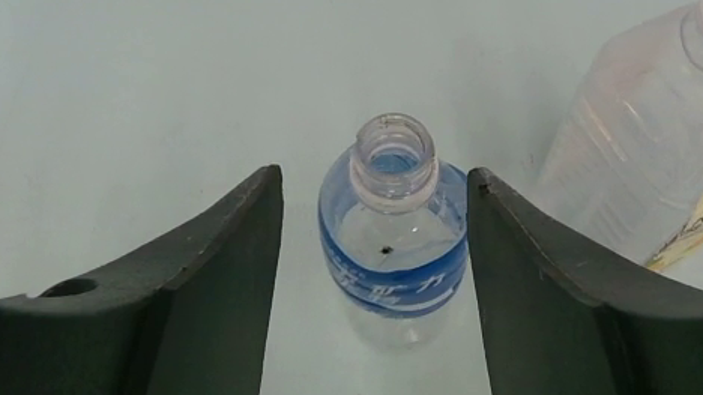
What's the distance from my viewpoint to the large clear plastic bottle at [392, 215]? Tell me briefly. I'd say 0.208 meters.
